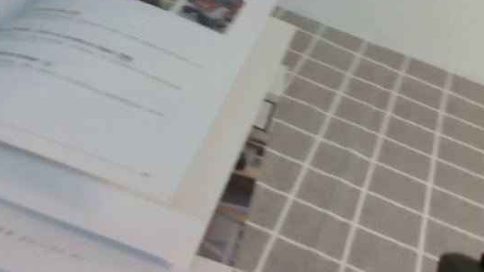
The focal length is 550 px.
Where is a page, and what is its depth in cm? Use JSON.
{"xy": [115, 72], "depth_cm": 33.7}
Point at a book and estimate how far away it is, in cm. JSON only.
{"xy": [99, 88], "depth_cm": 32.3}
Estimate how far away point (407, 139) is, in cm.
49.3
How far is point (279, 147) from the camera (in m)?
0.44
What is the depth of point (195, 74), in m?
0.36
